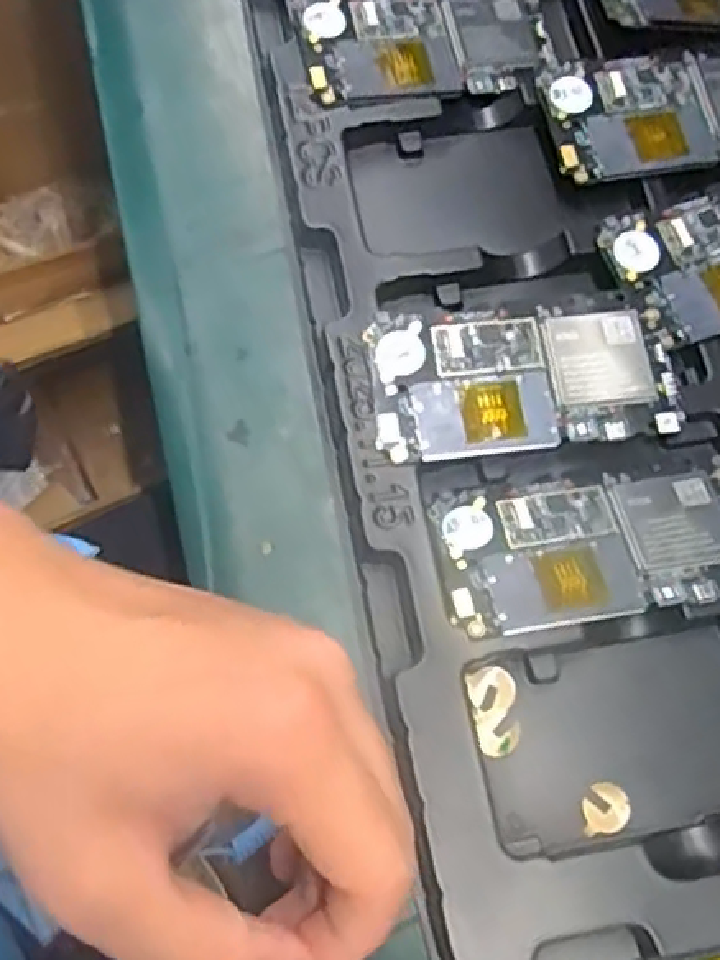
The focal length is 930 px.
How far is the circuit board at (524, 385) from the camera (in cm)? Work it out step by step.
Endpoints: (373, 393), (670, 361)
Actual size ≈ 12.4 cm
Apparent size = √((670 − 373)² + (393 − 361)²) = 299 px
Distance = focal length × actual size ÷ apparent size = 930 × 12.4 ÷ 299 = 38.6 cm
